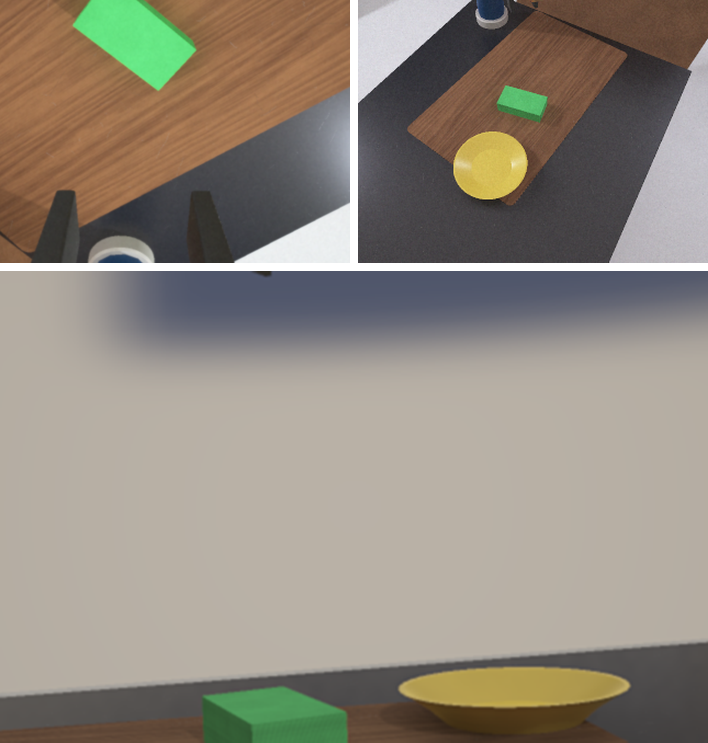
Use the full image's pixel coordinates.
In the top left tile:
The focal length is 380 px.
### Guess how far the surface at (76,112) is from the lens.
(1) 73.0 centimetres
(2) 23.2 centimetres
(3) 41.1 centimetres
(3)

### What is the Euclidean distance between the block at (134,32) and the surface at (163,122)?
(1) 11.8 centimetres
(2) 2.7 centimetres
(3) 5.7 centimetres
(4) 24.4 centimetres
(1)

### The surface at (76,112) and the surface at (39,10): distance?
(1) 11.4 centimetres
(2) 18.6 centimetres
(1)

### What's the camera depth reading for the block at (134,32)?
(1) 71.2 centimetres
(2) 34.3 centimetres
(2)

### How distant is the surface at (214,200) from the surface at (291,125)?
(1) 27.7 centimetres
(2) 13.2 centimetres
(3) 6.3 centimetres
(2)

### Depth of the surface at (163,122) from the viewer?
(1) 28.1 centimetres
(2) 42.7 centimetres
(2)

